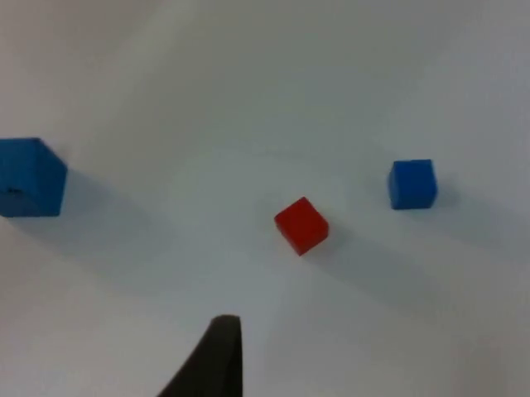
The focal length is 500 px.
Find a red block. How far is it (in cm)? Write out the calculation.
Position in the image: (302, 226)
Endpoints: (288, 207), (317, 244)
Size in pixels = √((317 − 288)² + (244 − 207)²) = 47 px
Actual size ≈ 3.7 cm
Depth = focal length × actual size ÷ size in pixels = 500 × 3.7 ÷ 47 = 39.4 cm
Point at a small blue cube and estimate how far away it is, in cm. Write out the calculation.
Position in the image: (413, 184)
Endpoints: (411, 160), (413, 208)
Size in pixels = √((413 − 411)² + (208 − 160)²) = 48 px
Actual size ≈ 3.8 cm
Depth = focal length × actual size ÷ size in pixels = 500 × 3.8 ÷ 48 = 39.6 cm
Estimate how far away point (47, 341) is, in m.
0.379
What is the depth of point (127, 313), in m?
0.382
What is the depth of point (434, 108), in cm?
43.3
